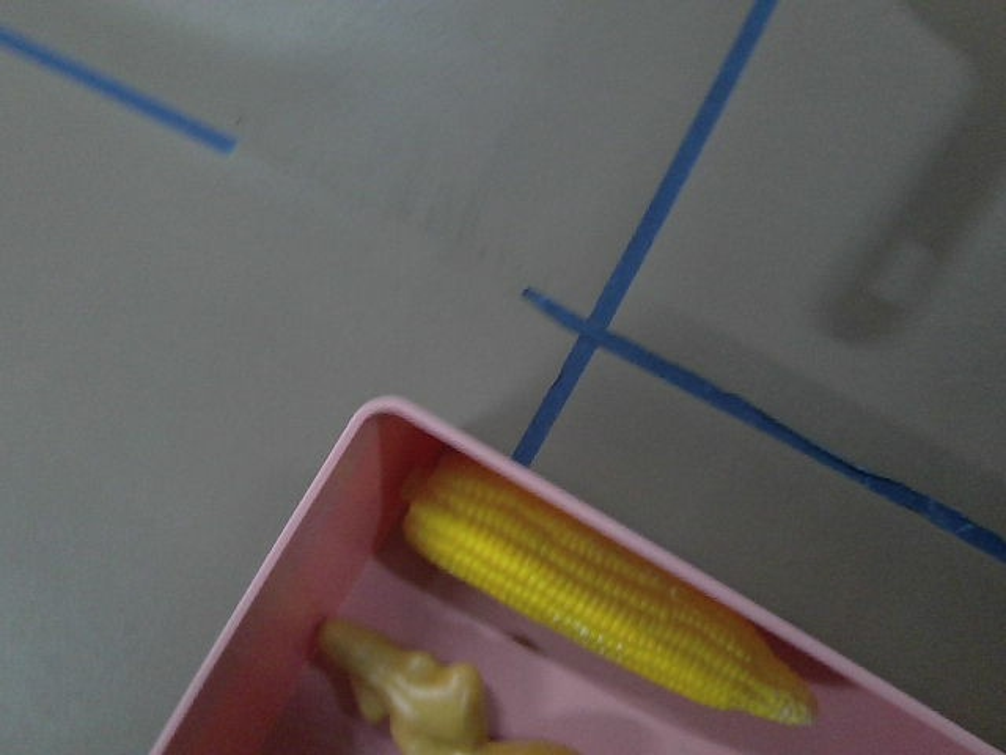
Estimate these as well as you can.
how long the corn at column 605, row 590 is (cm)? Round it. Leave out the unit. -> 18
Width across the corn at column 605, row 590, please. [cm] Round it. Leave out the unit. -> 4
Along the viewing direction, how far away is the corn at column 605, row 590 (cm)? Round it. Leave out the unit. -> 29
